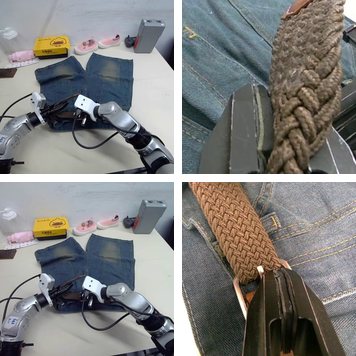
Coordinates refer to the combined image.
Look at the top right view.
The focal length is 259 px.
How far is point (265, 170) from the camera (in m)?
0.059
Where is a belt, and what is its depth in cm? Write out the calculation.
Pixel: (308, 75)
Edges: (270, 100), (340, 106)
Apparent size = sqrt((340 - 270)^2 + (106 - 100)^2) = 70 px
True size: about 1.8 cm
Distance = focal length * true size / apparent size = 259 * 1.8 / 70 = 6.7 cm
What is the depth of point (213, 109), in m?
0.191
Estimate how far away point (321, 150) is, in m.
0.061
